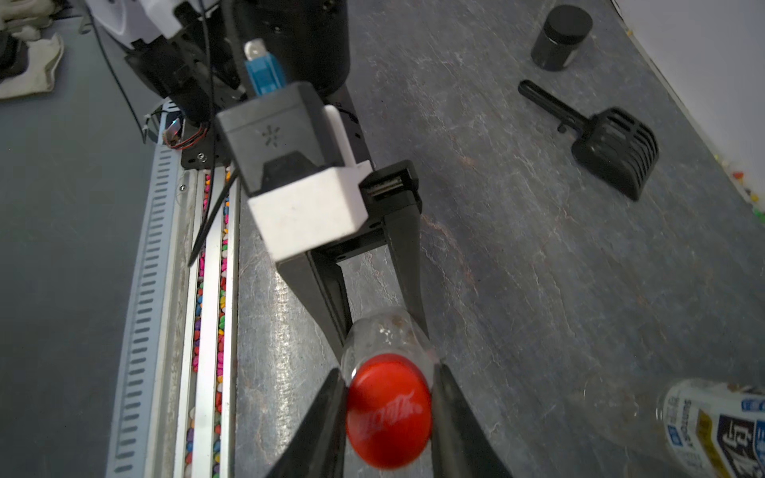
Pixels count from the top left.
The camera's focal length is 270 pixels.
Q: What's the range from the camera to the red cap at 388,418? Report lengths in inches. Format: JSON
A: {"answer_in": 3.5}
